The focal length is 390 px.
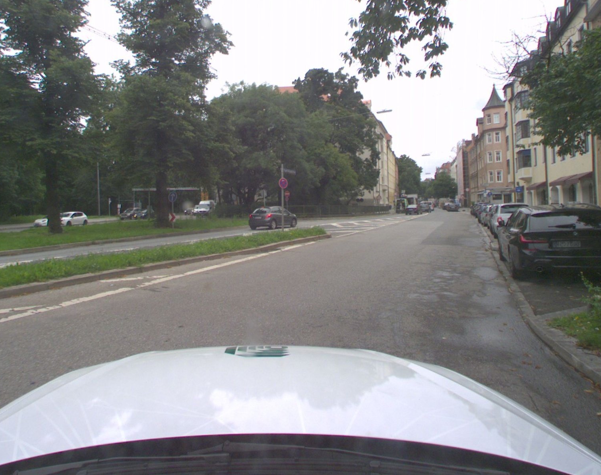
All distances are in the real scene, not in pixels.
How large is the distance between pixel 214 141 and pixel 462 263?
681 inches

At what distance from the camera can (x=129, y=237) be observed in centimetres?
1871

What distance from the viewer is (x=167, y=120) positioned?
66.1 ft

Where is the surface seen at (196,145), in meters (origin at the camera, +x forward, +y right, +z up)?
(24.23, -6.92, 5.95)

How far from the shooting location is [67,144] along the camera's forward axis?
1847 centimetres

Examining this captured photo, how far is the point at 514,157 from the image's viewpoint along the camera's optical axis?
5406 centimetres

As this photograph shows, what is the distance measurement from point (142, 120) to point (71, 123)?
4.48 metres

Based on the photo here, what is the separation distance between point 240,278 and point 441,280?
397 centimetres

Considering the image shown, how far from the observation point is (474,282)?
805 cm

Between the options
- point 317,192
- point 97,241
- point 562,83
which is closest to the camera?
point 562,83

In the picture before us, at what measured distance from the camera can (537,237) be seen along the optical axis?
773 centimetres

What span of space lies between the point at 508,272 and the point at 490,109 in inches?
2785

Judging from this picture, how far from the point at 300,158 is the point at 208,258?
2858 centimetres

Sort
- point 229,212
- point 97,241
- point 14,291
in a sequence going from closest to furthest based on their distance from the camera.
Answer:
point 14,291 → point 97,241 → point 229,212

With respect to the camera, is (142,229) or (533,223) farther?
(142,229)

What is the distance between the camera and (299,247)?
13.4 metres

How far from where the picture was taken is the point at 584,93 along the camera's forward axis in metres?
8.70

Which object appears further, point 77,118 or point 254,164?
point 254,164

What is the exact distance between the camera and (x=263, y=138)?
123 ft

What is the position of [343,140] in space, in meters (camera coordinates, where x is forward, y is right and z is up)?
(54.86, 5.70, 13.64)

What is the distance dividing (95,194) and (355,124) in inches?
2058

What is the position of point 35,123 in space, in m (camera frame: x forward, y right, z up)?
(20.17, -15.54, 6.53)
